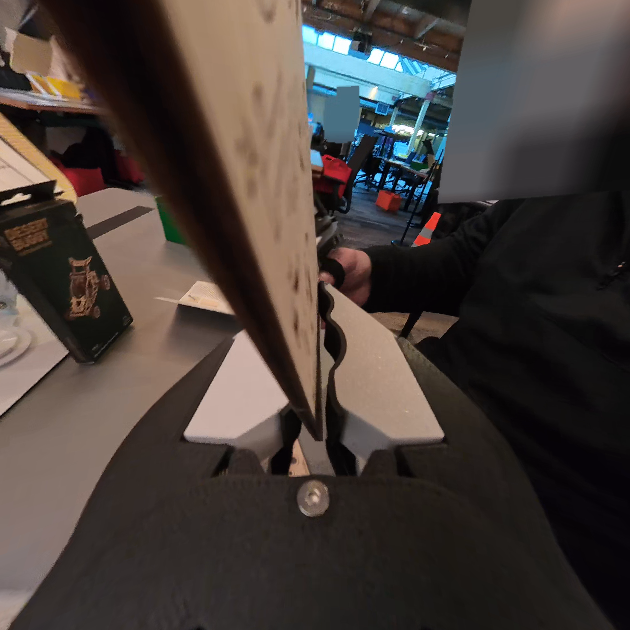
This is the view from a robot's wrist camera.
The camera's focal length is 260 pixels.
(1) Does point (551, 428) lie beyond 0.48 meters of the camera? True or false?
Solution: false
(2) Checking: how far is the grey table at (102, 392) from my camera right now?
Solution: 0.324 meters
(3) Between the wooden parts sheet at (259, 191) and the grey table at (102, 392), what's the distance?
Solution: 0.393 meters
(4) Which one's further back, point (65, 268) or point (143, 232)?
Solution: point (143, 232)
